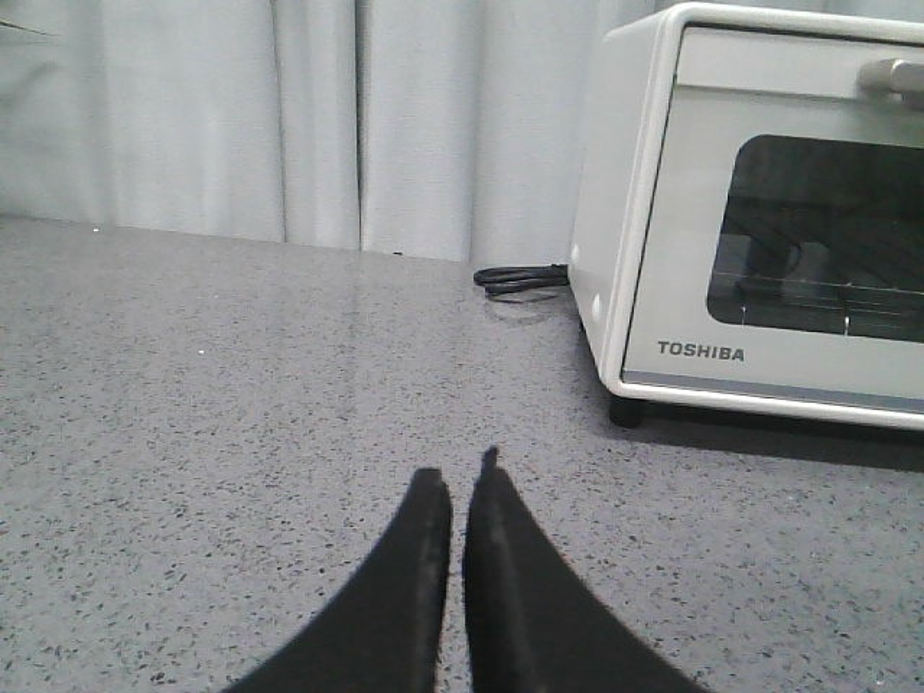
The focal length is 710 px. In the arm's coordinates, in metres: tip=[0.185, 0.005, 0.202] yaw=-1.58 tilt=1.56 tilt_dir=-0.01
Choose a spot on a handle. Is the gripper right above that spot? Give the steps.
Handle: at (895, 75)
Going straight down, the gripper lands: below the picture
Offset right in the picture: about 0.167 m
Offset up in the picture: about 0.201 m
Picture right, in the arm's axes = (cos(yaw), sin(yaw)) = (cos(-1.58), sin(-1.58)) = (-0.009, -1.000)
Picture up, in the arm's axes = (-sin(yaw), cos(yaw)) = (1.000, -0.009)
Move = offset right * picture right + offset up * picture up = 0.167 * (-0.009, -1.000) + 0.201 * (1.000, -0.009) = (0.199, -0.169) m
Target = tip + move = (0.185, 0.005) + (0.199, -0.169) = (0.384, -0.164) m
Distance to move = sqrt(0.199^2 + (-0.169)^2) = 0.261 m
Lined up (within 0.02 m)? 0.261 >= 0.02, so no
